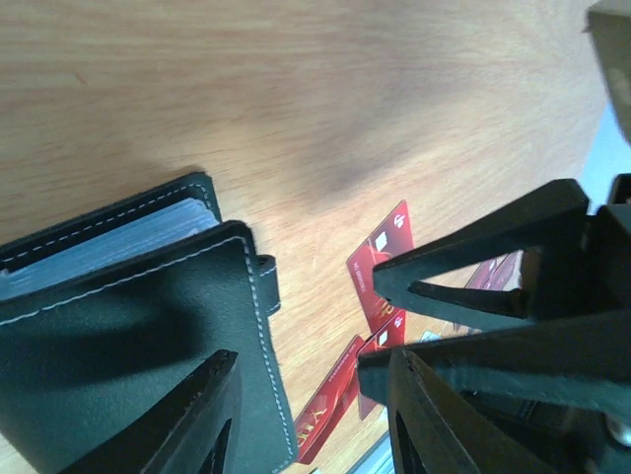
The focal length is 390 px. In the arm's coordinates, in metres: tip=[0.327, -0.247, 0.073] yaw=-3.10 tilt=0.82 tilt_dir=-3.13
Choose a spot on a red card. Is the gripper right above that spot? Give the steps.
Red card: at (390, 239)
Going straight down, the gripper lands at: (260, 330)
Gap right in the image ≈ 0.124 m
Gap up in the image ≈ -0.032 m, ignoring height (the point only appears above the landing spot because of the viewpoint)
Image right, in the arm's axes = (cos(yaw), sin(yaw)) = (cos(-3.10), sin(-3.10)) = (-0.999, -0.042)
Image up, in the arm's axes = (-sin(yaw), cos(yaw)) = (0.042, -0.999)
Move = gap right · image right + gap up · image up = 0.124 · (-0.999, -0.042) + (-0.032) · (0.042, -0.999) = (-0.125, 0.027) m
Target = tip + move = (0.327, -0.247) + (-0.125, 0.027) = (0.202, -0.220) m
Length of the move = √((-0.125)² + 0.027²) = 0.128 m
Lined up (within 0.02 m)? 0.128 ≥ 0.02, so no
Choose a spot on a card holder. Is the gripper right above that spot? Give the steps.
Card holder: at (97, 345)
Going straight down, the gripper lands at: (260, 330)
Gap right in the image ≈ -0.038 m
Gap up in the image ≈ 0.013 m, ignoring height (the point only appears below the landing spot because of the viewpoint)
Image right, in the arm's axes = (cos(yaw), sin(yaw)) = (cos(-3.10), sin(-3.10)) = (-0.999, -0.042)
Image up, in the arm's axes = (-sin(yaw), cos(yaw)) = (0.042, -0.999)
Move = gap right · image right + gap up · image up = -0.038 · (-0.999, -0.042) + 0.013 · (0.042, -0.999) = (0.039, -0.011) m
Target = tip + move = (0.327, -0.247) + (0.039, -0.011) = (0.366, -0.258) m
Length of the move = √(0.039² + (-0.011)²) = 0.041 m
Lined up (within 0.02 m)? 0.041 ≥ 0.02, so no
